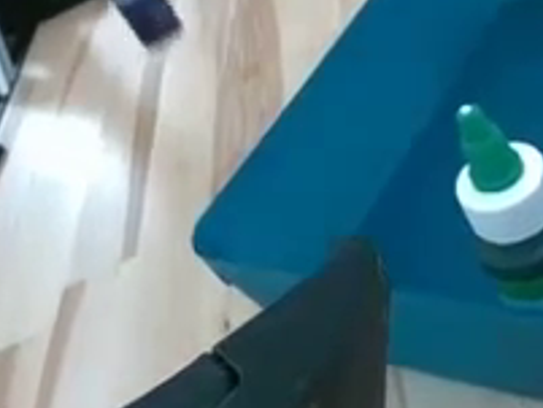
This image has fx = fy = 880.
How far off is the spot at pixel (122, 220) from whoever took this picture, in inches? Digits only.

20.6

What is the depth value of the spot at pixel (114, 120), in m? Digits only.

0.617

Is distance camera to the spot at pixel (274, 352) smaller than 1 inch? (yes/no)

no

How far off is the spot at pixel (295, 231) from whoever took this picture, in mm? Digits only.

389

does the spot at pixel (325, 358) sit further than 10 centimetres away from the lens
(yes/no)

no

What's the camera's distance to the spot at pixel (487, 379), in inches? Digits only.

12.1

